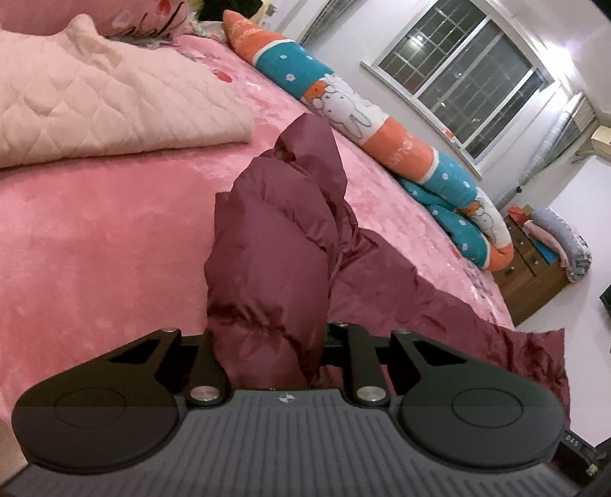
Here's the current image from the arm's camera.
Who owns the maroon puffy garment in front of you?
I can't tell who owns it from the photo.
Estimate the camera's range to the folded pale pink quilted blanket at column 107, row 111. Answer in centimetres. Round it. Answer in JSON.
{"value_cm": 19}
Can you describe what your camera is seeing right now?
I see a maroon puffy garment in front of my gripper on a bed with a pink cover, with a quilted pale pink item on the left, a long rabbit-print bolster behind, and a window and wooden furniture in the background.
Depth reading at the plush pink bedspread at column 95, row 237 (centimetres)? Round it. Answer in JSON.
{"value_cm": 17}
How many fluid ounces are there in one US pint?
There are 16 US fluid ounces in one US pint.
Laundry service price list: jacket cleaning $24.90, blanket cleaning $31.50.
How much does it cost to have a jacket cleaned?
$24.90
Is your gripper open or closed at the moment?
My gripper looks open, with its two jaws apart.
Need depth of the long orange-and-teal rabbit-print bolster at column 366, row 114 from the camera. Answer in centimetres. Round it. Answer in JSON.
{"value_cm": 80}
